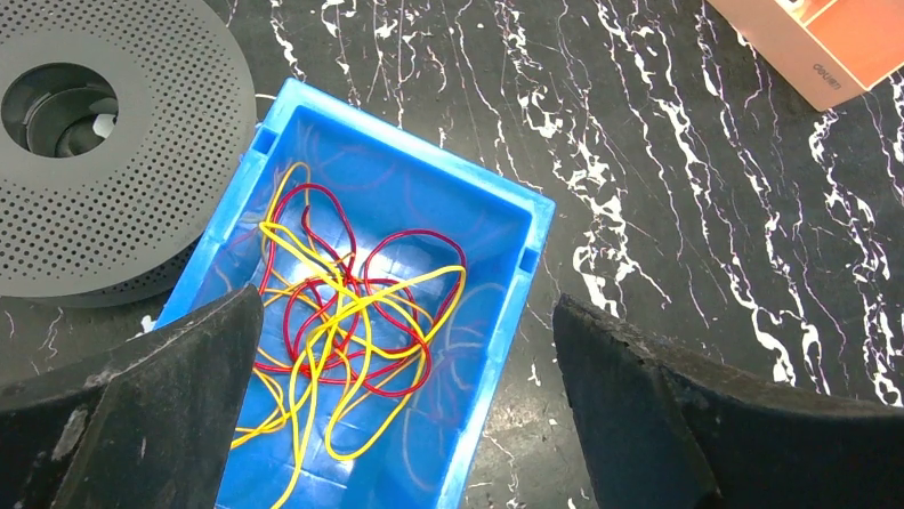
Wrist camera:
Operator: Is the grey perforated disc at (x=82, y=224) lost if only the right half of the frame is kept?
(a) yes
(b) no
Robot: a
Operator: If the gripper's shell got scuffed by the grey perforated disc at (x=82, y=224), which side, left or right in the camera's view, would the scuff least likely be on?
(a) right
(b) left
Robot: a
